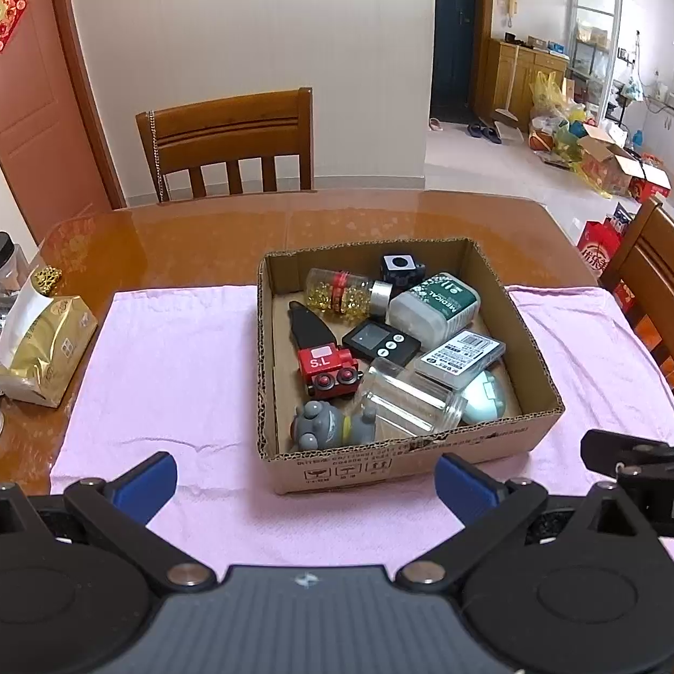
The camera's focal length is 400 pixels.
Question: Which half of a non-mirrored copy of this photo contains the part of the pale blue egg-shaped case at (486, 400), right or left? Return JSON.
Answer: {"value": "right"}

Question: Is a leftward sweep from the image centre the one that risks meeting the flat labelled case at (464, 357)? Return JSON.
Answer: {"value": "no"}

